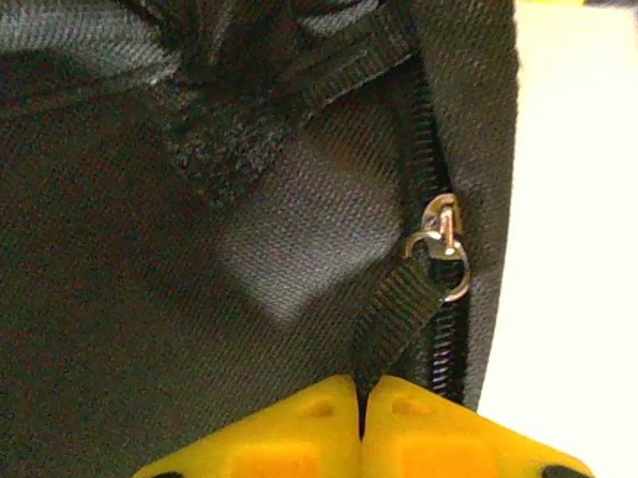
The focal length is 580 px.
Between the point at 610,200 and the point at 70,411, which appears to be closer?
the point at 70,411

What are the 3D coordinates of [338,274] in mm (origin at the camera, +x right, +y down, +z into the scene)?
(5, 8, 139)

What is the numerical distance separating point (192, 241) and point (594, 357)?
5.24 inches

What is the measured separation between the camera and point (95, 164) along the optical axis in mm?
132

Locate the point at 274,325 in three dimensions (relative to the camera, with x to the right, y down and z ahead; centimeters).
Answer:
(-1.1, 2.1, 14.2)

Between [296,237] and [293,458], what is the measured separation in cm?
6.8

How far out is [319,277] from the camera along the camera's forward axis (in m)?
0.139

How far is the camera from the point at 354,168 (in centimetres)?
13.3

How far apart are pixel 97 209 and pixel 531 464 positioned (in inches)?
4.19

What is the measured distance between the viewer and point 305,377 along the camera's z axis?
0.145 meters

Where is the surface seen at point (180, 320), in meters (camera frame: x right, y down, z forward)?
(-0.033, 0.019, 0.141)

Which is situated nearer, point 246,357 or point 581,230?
point 246,357

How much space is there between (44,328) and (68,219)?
2.6 centimetres

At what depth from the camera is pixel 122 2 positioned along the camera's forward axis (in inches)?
4.58

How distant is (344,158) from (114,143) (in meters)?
0.052

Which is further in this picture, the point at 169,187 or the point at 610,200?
the point at 610,200

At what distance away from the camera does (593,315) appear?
0.594ft

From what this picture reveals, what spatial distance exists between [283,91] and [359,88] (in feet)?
0.057

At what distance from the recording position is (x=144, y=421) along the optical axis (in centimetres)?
14.5

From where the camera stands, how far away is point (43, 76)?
12.6 cm

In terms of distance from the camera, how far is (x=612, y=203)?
17.6 centimetres
